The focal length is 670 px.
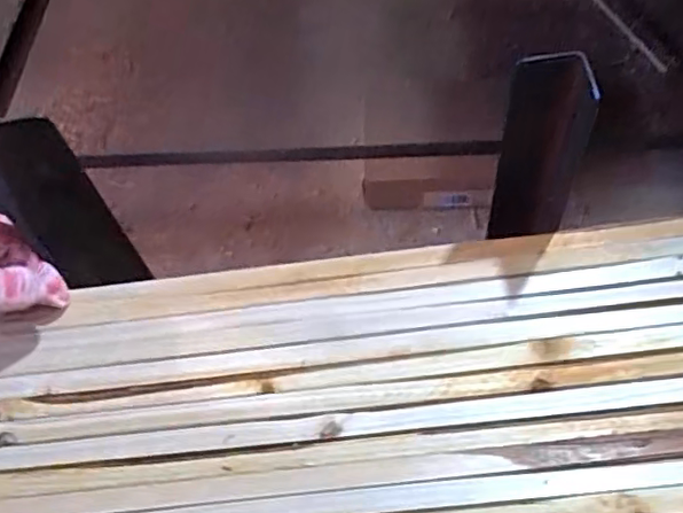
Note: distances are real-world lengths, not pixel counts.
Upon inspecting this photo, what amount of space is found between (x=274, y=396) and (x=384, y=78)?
4.250 feet

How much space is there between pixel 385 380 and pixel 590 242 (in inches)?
6.67

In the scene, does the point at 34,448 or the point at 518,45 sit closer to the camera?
the point at 34,448

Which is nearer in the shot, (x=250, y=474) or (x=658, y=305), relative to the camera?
(x=250, y=474)

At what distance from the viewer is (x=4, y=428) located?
40.2cm

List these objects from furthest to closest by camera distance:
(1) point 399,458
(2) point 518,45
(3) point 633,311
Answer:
(2) point 518,45
(3) point 633,311
(1) point 399,458

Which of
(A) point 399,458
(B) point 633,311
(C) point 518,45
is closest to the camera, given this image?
(A) point 399,458

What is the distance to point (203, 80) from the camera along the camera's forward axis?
169.6cm

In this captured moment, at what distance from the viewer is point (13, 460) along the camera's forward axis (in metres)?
0.391

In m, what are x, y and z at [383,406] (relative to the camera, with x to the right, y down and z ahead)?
(0.025, 0.089, 0.392)

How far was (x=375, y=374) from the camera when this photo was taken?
1.325 feet

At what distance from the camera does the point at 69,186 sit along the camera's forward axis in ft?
1.406

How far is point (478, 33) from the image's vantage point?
153.4 centimetres

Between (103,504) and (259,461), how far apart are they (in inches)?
3.48

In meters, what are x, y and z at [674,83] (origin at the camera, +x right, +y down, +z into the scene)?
(0.739, -0.384, 1.487)

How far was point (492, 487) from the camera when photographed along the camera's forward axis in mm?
363

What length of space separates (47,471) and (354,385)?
18.2cm

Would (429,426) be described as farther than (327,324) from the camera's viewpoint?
No

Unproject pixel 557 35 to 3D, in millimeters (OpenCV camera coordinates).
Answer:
(502, -512, 1570)

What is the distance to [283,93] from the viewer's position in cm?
162.8

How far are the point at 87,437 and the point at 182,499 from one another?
71mm

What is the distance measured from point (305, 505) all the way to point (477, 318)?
155 mm

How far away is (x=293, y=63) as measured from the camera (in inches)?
64.29
